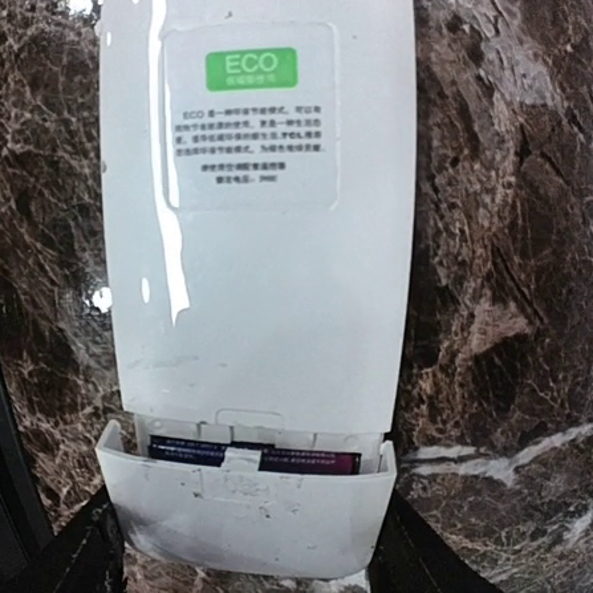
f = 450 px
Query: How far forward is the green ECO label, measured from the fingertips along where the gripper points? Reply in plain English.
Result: To be level with the green ECO label, the gripper must still advance 1.3 cm.
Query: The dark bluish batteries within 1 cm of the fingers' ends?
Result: no
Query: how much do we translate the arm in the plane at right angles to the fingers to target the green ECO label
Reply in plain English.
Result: Aligning the claw with the green ECO label in the tool frame takes 0.1 cm right and 8.8 cm up.
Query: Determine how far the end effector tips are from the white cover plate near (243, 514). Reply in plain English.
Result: The distance from the fingertips to the white cover plate is 1.3 cm.
